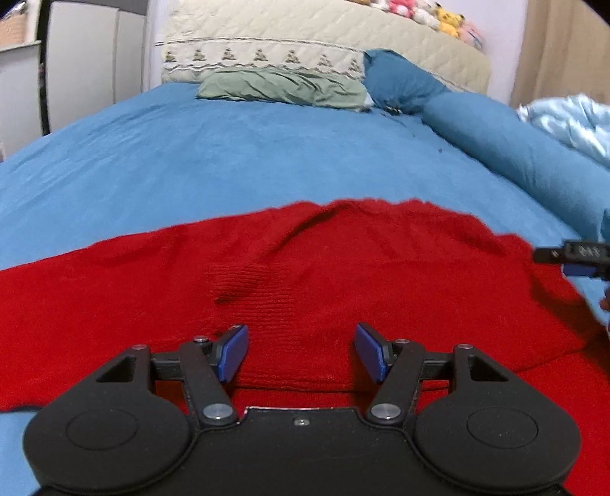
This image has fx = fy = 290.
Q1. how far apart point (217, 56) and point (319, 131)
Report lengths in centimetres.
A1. 94.2 centimetres

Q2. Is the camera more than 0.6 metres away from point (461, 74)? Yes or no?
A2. Yes

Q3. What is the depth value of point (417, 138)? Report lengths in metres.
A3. 0.704 metres

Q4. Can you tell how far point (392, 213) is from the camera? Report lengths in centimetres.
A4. 28.7 centimetres

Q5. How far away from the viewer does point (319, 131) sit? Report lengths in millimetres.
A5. 558 millimetres

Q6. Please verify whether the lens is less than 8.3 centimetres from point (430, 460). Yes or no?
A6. Yes

